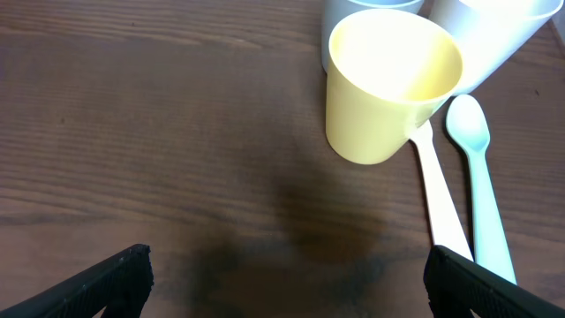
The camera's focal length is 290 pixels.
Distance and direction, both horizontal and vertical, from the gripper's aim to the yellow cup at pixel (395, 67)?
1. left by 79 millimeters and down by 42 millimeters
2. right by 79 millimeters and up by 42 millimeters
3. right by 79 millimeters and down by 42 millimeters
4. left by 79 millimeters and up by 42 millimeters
2

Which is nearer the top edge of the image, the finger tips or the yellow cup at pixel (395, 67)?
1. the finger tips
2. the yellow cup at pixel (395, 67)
2

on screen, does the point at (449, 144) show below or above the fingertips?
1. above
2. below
1

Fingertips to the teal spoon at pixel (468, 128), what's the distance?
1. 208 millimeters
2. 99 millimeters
1

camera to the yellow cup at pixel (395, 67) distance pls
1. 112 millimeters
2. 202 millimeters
2

